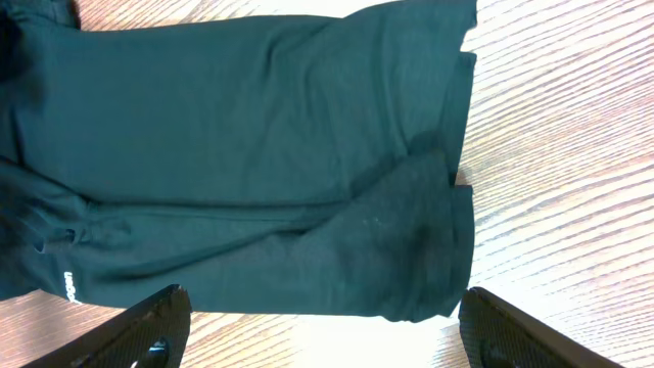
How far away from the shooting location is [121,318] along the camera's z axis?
7.0 centimetres

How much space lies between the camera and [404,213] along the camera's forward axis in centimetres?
28.7

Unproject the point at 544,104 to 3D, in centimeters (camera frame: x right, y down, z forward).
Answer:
(17.5, -6.2, 26.2)

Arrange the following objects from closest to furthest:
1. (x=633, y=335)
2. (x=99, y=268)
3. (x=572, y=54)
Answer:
(x=572, y=54) → (x=633, y=335) → (x=99, y=268)

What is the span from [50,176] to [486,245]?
0.470m

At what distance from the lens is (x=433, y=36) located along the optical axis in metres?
0.268

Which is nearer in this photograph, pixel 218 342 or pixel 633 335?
pixel 633 335

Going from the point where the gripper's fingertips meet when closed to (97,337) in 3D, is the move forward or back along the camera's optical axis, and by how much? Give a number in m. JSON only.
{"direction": "back", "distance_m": 0.032}

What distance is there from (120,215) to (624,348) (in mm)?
496

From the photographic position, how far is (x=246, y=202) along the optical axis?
0.332 meters

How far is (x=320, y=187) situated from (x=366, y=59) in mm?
120

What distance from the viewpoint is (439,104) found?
0.910ft

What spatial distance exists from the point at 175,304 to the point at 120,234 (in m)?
0.334

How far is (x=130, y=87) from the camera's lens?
0.340 meters

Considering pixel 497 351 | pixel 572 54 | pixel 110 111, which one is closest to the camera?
pixel 497 351

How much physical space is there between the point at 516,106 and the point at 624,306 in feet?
0.622

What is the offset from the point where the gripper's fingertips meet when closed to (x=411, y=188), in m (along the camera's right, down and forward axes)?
(0.075, -0.030, 0.189)

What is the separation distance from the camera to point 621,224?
0.867 ft

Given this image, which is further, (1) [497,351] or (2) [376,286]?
(2) [376,286]

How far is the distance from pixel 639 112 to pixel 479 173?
12.0cm

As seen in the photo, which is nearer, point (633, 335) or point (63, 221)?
point (633, 335)

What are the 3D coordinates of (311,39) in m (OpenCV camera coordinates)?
(-0.011, -0.126, 0.291)

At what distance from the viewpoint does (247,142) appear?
322 mm

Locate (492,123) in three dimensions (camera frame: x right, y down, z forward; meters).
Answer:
(0.139, -0.049, 0.272)

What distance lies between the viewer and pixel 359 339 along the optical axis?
13.09 inches

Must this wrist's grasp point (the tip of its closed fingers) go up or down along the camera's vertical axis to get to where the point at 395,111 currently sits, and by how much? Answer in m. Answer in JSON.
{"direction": "up", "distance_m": 0.095}

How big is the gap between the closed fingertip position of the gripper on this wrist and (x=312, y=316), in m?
0.267
